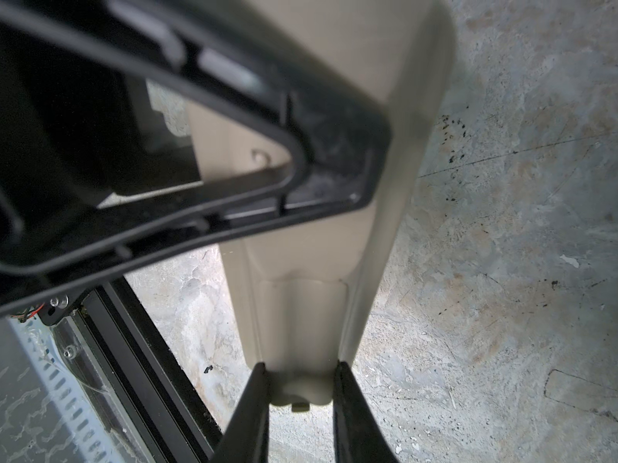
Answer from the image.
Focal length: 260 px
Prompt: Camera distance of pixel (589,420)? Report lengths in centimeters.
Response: 17.4 cm.

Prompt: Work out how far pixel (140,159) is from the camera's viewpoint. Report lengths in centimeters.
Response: 7.1 cm.

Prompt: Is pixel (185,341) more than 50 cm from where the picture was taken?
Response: No.

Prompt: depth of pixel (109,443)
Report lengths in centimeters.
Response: 24.3 cm.

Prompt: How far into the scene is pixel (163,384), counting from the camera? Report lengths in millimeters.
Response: 233 mm.

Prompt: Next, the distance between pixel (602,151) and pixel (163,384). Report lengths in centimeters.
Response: 36.8 cm.

